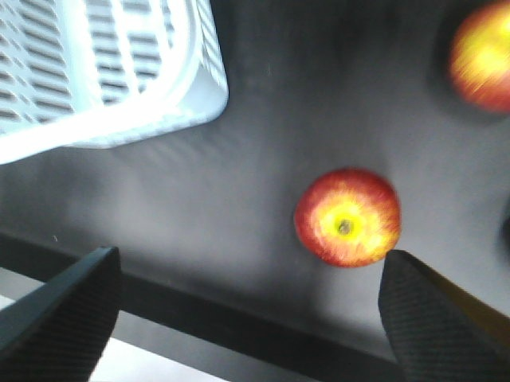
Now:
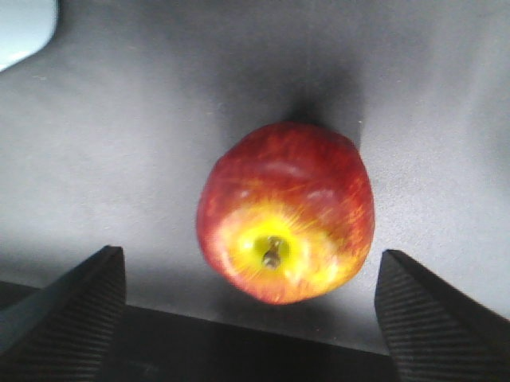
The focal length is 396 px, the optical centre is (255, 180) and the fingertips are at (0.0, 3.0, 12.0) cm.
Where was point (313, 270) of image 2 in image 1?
[367, 237]
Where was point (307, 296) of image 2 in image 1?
[360, 257]
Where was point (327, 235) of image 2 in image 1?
[377, 217]
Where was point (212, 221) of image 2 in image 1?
[312, 204]
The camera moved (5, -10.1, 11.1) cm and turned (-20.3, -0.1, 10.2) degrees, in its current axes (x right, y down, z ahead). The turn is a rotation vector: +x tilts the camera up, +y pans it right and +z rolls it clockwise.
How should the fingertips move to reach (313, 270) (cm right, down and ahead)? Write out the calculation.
Same point in image 1: (367, 237)
Lens distortion: small
With the camera's turn undone = (367, 237) rotated by (20.3, 0.1, -10.2) degrees = (366, 74)
Parallax in y = 74 - 270 = -196 px
Pixels from centre = 74 - 180 = -106 px
Depth = (focal length * move down - pixels from centre * move ahead) / parallax = (396 * (-10.1) - (-106) * 11.1) / (-196) = (-3999.6 - (-1176.6)) / (-196) = -2823 / (-196) = 14.4 cm
Right of the camera = (x - centre x) * depth / focal length = (313 - 255) * 14.4 / 396 = 2.1 cm
Down from the camera = (y - centre y) * depth / focal length = (270 - 180) * 14.4 / 396 = 3.3 cm
Offset = (right, down, depth) - fingertips = (2.1, 3.3, 14.4) - (0.0, 3.0, 12.0) = (2.1, 0.3, 2.4) cm
Between the fingers? no
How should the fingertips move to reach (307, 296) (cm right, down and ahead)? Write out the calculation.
Same point in image 1: (360, 257)
Lens distortion: small
With the camera's turn undone = (360, 257) rotated by (20.3, 0.1, -10.2) degrees = (360, 96)
Parallax in y = 96 - 296 = -200 px
Pixels from centre = 96 - 180 = -84 px
Depth = (focal length * move down - pixels from centre * move ahead) / parallax = (396 * (-10.1) - (-84) * 11.1) / (-200) = (-3999.6 - (-932.4)) / (-200) = -3067.2 / (-200) = 15.3 cm
Right of the camera = (x - centre x) * depth / focal length = (307 - 255) * 15.3 / 396 = 2.0 cm
Down from the camera = (y - centre y) * depth / focal length = (296 - 180) * 15.3 / 396 = 4.5 cm
Offset = (right, down, depth) - fingertips = (2.0, 4.5, 15.3) - (0.0, 3.0, 12.0) = (2.0, 1.5, 3.3) cm
Between the fingers? no
